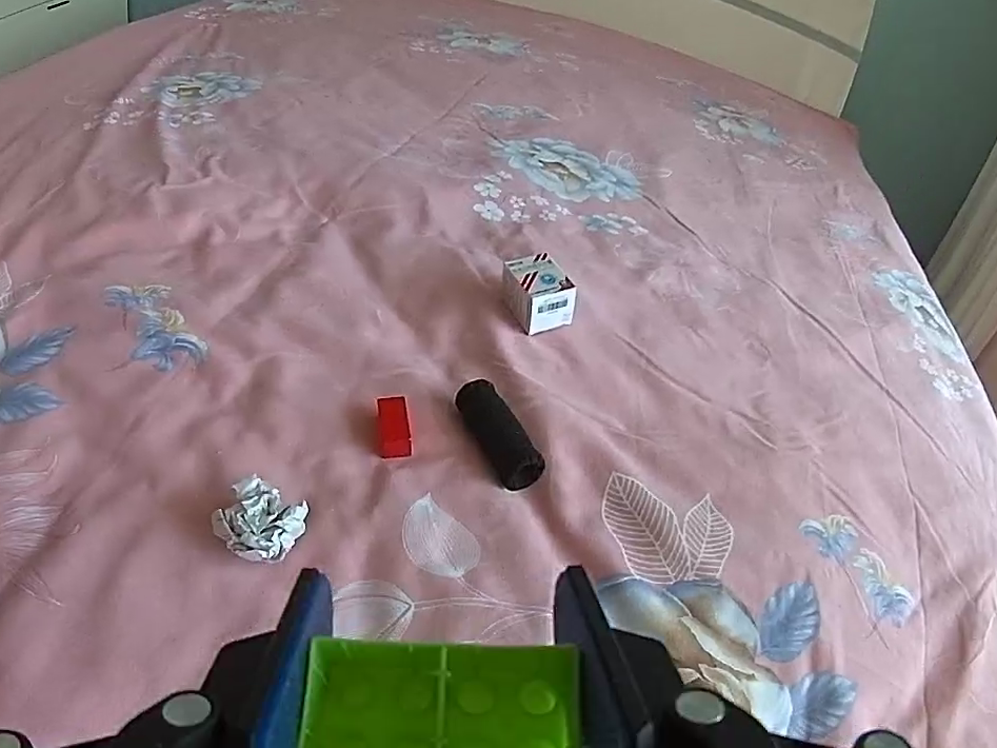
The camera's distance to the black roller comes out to 45.3 cm.
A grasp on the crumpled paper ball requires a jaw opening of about 4.7 cm.
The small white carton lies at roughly 53.5 cm from the camera.
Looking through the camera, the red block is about 45.0 cm away.
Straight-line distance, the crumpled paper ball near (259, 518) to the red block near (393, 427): 12.5 cm.
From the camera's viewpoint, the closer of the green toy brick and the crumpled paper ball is the green toy brick.
